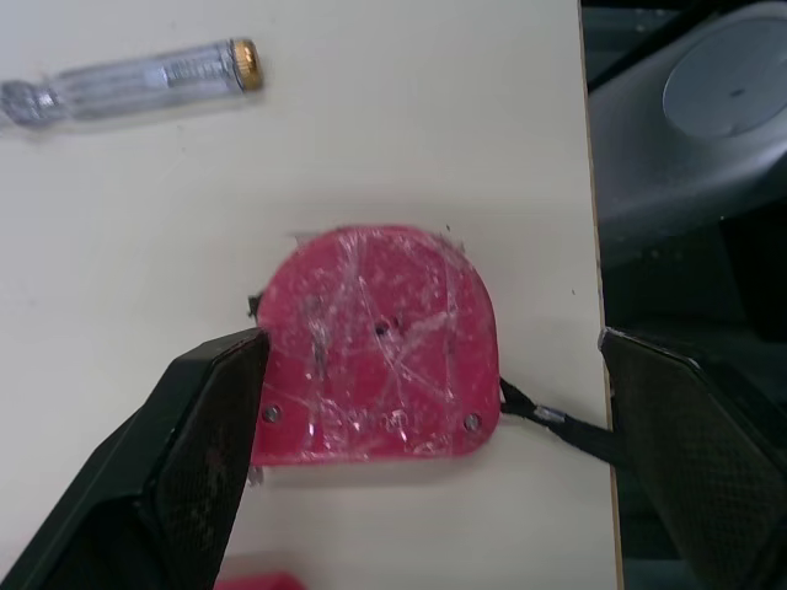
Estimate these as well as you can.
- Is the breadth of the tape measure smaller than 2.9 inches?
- yes
